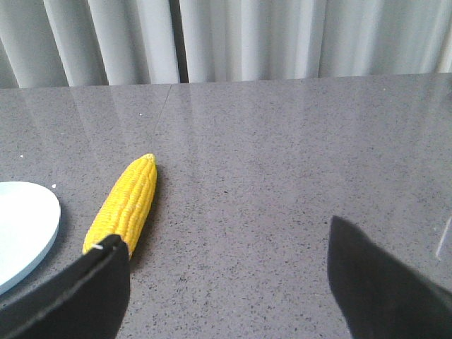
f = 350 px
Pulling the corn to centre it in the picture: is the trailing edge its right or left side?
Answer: left
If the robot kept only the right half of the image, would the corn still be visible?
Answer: no
